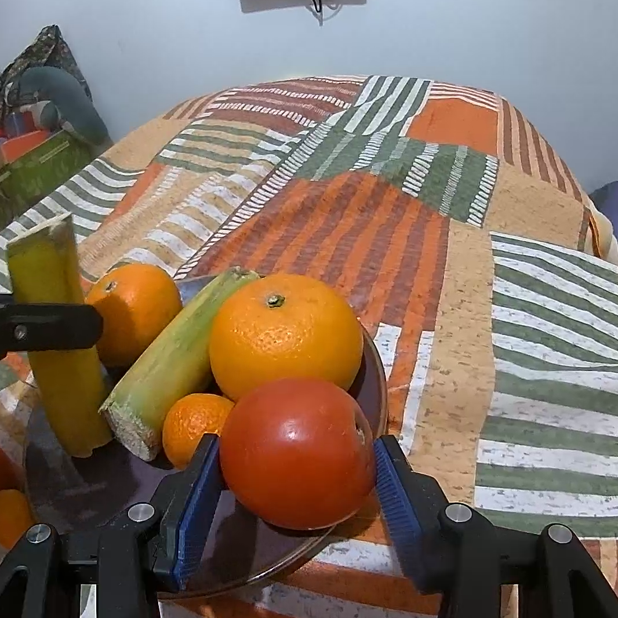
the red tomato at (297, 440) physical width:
1.8 inches.
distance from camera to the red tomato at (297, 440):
3.6 inches.
